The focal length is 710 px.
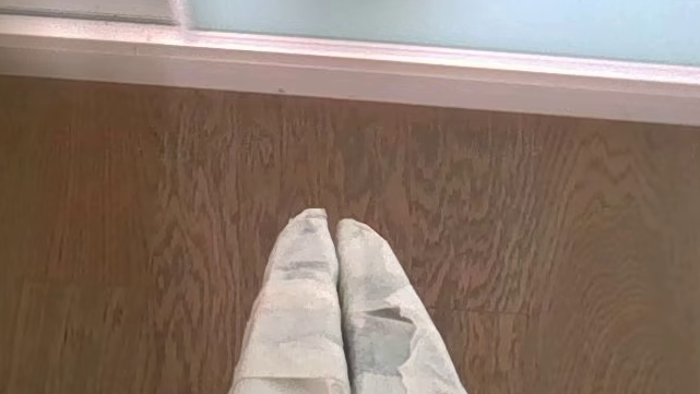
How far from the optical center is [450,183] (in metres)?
0.764

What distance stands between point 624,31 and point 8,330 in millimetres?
645

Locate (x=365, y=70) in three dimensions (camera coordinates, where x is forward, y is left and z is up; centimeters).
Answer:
(74.3, -1.2, 12.8)

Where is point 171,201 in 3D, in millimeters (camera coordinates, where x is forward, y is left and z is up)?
(717, 186, -4)

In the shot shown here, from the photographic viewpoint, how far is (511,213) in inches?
30.06

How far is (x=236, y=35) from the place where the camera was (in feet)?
2.329

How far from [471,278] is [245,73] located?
1.038 ft

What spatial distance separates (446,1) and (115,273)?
405mm

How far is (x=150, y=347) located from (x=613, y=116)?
0.552 metres

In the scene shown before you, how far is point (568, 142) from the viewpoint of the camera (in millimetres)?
799

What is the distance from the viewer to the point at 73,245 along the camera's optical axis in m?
0.687

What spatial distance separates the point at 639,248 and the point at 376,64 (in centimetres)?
33.7

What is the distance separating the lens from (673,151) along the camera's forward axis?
81.5 centimetres

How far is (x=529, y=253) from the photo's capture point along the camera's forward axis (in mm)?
752

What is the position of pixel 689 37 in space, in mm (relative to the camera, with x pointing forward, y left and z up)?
(693, -304, 142)

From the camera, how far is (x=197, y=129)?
2.451ft

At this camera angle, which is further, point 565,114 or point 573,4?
point 565,114

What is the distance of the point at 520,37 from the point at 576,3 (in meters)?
0.066

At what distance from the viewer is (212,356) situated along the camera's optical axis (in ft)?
2.194
